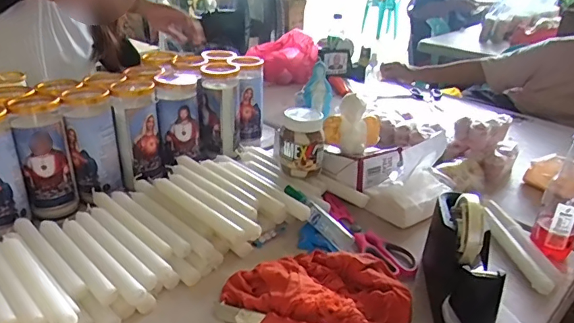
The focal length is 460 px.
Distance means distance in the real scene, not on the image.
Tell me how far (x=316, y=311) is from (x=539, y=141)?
0.911 metres

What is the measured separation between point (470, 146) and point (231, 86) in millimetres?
503

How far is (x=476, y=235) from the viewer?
0.540 meters

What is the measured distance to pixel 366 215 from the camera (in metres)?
0.775

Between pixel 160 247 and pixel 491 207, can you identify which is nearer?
pixel 160 247

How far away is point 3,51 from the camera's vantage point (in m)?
1.310

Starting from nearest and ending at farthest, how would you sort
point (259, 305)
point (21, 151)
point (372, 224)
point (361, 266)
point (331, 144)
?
point (259, 305) < point (361, 266) < point (21, 151) < point (372, 224) < point (331, 144)

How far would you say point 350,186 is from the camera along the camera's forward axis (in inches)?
31.15

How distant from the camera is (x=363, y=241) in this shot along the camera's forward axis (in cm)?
68.8

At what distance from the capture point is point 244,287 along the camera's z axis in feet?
1.887

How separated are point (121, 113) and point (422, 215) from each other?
0.521 metres

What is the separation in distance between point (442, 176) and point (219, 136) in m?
0.431

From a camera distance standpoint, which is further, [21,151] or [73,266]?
[21,151]

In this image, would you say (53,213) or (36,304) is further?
(53,213)

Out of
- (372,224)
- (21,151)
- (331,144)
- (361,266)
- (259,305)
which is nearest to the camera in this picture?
(259,305)

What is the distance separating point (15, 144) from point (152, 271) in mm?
292

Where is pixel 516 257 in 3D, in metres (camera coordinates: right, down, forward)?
(0.335, 0.139, 0.676)

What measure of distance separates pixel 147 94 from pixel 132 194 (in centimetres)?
17.6

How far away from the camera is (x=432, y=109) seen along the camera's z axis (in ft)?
4.435

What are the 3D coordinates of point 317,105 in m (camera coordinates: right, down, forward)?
(0.060, -0.110, 0.907)

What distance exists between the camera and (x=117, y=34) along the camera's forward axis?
1.584 meters

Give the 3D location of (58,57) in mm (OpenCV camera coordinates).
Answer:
(-681, -311, 1381)

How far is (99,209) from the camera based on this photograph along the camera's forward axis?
2.304ft
